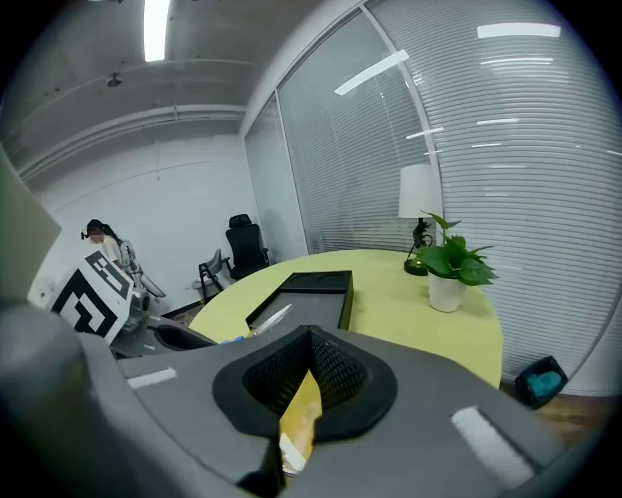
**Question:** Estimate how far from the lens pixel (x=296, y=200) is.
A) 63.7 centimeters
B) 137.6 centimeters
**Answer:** B)

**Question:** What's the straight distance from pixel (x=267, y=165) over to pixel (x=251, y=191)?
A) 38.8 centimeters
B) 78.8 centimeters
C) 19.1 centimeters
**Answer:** B)

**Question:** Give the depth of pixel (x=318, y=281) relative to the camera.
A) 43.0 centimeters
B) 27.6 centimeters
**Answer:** A)

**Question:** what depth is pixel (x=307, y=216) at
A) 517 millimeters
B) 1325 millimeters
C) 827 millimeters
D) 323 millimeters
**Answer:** B)

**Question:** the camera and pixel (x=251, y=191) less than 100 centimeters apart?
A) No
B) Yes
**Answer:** A)

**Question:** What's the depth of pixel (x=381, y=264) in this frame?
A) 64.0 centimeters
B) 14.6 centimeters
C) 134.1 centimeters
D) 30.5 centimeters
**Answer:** A)

